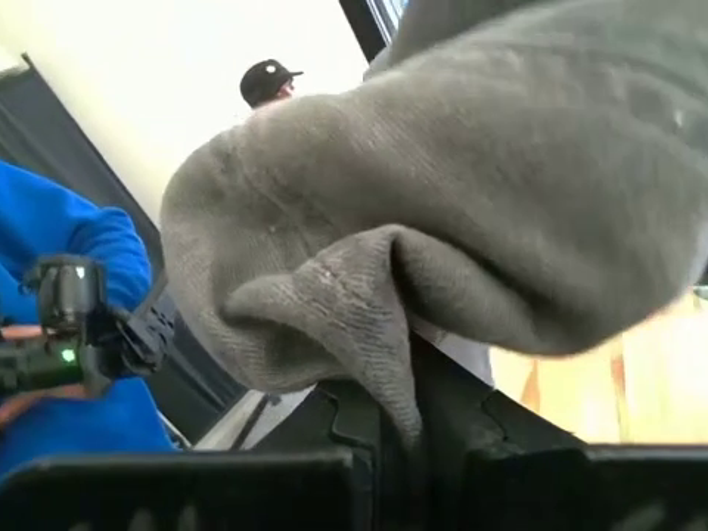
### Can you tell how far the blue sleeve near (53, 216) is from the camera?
about 676 mm

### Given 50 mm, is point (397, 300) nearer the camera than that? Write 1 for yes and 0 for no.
0

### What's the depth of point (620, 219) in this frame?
about 95 mm

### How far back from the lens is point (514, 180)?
about 93 mm

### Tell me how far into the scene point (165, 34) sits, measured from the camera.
about 2181 mm

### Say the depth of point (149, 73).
about 2276 mm

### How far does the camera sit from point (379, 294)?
about 83 mm

